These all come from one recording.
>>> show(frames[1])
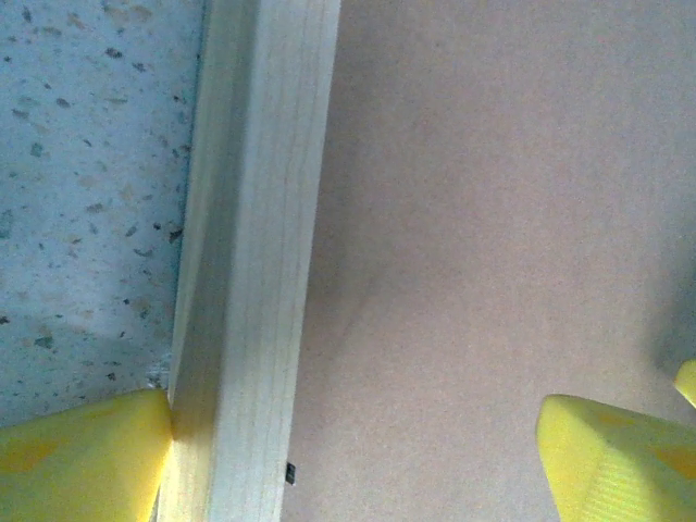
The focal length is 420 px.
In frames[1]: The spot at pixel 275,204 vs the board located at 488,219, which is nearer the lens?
The spot at pixel 275,204
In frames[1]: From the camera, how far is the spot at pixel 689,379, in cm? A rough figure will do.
Approximately 20 centimeters
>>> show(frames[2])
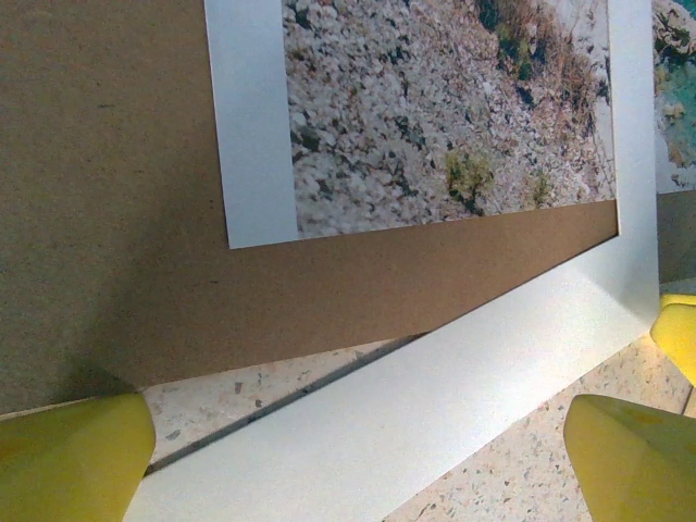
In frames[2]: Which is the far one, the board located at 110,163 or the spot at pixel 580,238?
The spot at pixel 580,238
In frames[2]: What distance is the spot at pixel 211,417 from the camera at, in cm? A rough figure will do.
Approximately 10 centimeters
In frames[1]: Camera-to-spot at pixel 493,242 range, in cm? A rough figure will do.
Approximately 15 centimeters
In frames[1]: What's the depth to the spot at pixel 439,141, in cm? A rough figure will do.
Approximately 13 centimeters
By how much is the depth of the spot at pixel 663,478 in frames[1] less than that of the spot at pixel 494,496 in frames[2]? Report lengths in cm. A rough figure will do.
10 centimeters
